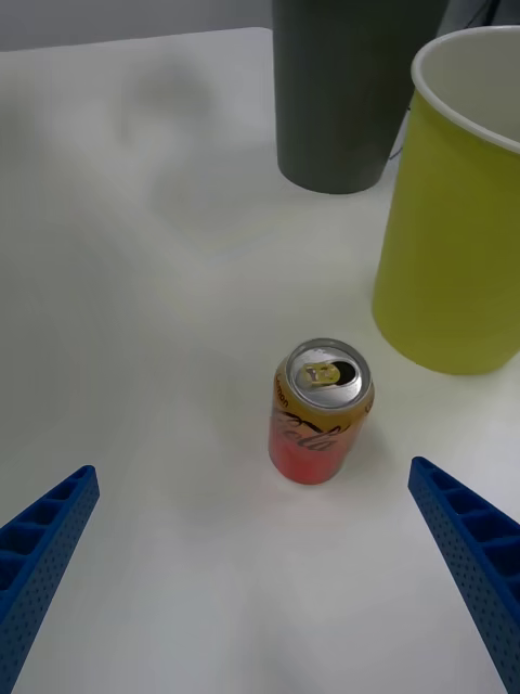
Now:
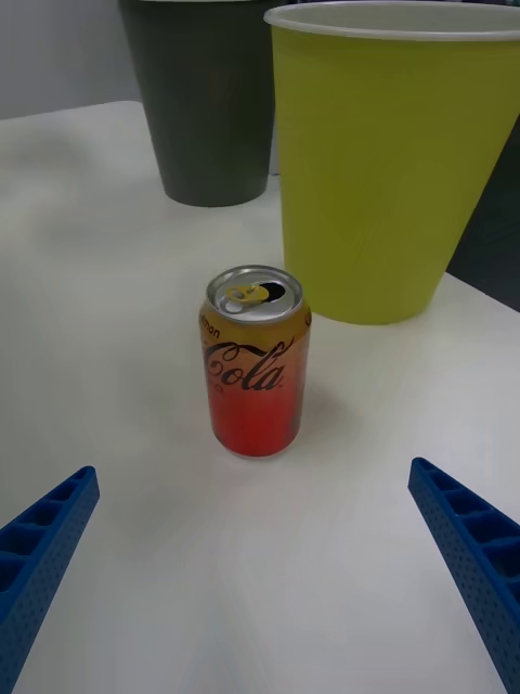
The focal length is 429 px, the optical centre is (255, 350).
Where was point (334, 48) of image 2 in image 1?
[469, 141]
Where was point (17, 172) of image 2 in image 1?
[143, 116]
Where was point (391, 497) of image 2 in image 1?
[406, 552]
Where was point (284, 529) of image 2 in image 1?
[306, 553]
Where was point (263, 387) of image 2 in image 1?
[316, 449]
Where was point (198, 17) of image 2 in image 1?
[348, 8]
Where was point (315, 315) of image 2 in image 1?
[391, 347]
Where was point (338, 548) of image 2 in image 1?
[347, 583]
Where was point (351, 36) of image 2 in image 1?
[489, 139]
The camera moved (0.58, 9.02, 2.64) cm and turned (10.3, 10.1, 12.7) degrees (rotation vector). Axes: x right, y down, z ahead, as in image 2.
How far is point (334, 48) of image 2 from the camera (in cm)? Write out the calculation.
Match in image 1: (469, 141)
Lens distortion: too large to triangulate
Estimated depth: about 25.7 cm
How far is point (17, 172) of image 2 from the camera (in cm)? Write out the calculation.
Match in image 1: (143, 116)
Lens distortion: small
Without the rotation = (143, 116) rotated by (-10.3, -10.1, -12.7) degrees = (28, 232)
Shift in y = 232 - 172 = 60 px
Pixels from centre = 232 - 350 = -118 px
Depth = (focal length * move down - pixels from centre * move ahead) / shift = (429 * 9.02 - (-118) * 2.64) / 60 = (3869.58 - (-311.52)) / 60 = 4181.1 / 60 = 69.7 cm
